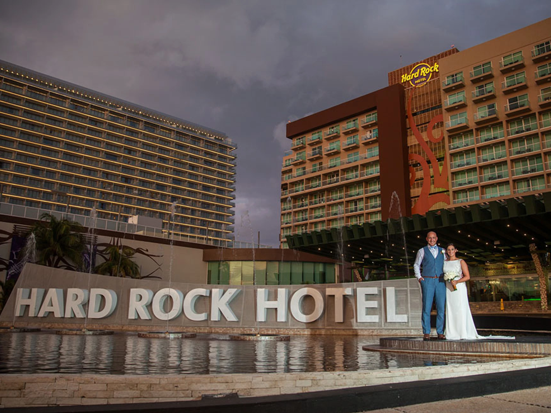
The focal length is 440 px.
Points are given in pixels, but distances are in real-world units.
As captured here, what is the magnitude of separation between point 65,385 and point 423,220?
101 feet

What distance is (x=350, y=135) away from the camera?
6923 cm

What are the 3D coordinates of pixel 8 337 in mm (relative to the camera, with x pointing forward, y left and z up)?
(15815, 9413, -4631)

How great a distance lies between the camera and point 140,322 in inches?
791

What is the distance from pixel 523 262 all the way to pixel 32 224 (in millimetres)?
49072

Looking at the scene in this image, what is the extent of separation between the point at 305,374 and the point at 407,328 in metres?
11.7

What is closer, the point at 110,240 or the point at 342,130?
the point at 110,240

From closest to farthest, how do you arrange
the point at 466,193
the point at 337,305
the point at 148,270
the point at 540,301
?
the point at 337,305 < the point at 540,301 < the point at 148,270 < the point at 466,193

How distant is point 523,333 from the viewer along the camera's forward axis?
16030 millimetres

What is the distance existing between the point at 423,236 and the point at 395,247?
5052 mm

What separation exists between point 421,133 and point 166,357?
56.9 m

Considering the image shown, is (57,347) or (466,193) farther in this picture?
(466,193)

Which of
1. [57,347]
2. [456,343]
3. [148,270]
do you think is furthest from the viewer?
[148,270]

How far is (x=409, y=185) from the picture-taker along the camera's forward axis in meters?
59.0

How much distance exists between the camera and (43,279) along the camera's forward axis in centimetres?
2262

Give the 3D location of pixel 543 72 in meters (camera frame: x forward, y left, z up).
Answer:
(48.93, -30.19, 15.06)

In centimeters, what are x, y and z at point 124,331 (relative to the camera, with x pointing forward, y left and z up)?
(1986, 674, -560)

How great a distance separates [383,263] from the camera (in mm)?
53723

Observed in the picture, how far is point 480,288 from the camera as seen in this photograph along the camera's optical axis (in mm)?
49567

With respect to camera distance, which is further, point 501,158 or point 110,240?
point 501,158

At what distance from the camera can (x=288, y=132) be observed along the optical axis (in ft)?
257

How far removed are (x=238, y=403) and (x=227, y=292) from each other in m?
15.4

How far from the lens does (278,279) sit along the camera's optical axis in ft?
159
